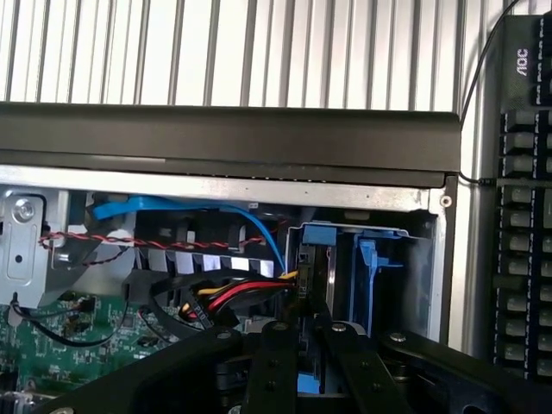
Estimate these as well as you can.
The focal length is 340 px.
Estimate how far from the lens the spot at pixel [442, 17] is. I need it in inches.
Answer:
12.8 inches
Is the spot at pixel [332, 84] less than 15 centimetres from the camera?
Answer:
No
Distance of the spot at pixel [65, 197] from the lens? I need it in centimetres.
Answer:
18.6 centimetres
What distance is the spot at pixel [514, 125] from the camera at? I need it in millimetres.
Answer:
275 millimetres
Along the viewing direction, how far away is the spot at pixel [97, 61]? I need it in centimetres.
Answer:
37.4 centimetres
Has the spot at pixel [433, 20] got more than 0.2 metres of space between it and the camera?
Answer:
Yes
